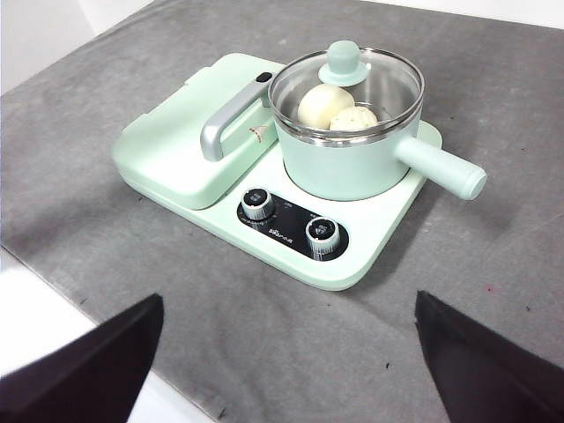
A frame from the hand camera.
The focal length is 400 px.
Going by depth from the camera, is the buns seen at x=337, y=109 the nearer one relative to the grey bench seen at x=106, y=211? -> Yes.
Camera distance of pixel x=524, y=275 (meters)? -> Somewhere near 0.410 m.
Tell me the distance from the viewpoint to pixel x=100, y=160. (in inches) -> Approximately 24.2 in.
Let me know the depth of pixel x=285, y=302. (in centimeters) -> Depth: 42.5 cm.
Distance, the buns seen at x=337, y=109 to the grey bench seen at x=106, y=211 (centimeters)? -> That's roughly 34.2 cm.
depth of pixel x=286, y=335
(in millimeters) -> The camera is 403 mm from pixel x=286, y=335.
